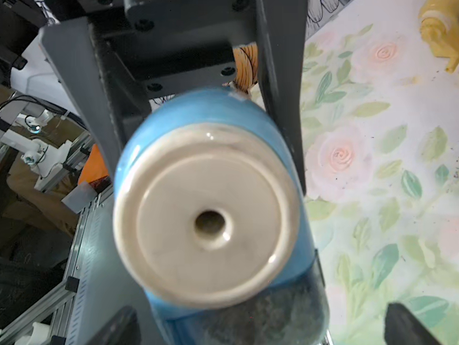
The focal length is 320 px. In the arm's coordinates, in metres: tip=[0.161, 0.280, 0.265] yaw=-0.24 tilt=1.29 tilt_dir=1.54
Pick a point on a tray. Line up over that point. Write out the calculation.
Tray: at (257, 326)
Where the gripper would land: (290, 331)
Offset right in the image ≈ -0.010 m
Offset up in the image ≈ 0.002 m
Image right, in the arm's axes = (cos(yaw), sin(yaw)) = (cos(-0.24), sin(-0.24)) = (0.971, -0.238)
Image up, in the arm's axes = (-sin(yaw), cos(yaw)) = (0.238, 0.971)
Move = offset right · image right + offset up · image up = -0.010 · (0.971, -0.238) + 0.002 · (0.238, 0.971) = (-0.009, 0.004) m
Goal = tip + move = (0.161, 0.280) + (-0.009, 0.004) = (0.152, 0.284) m
Length of the move = √((-0.009)² + 0.004²) = 0.010 m
Lined up before moving (within 0.02 m)? 0.010 < 0.02, so yes
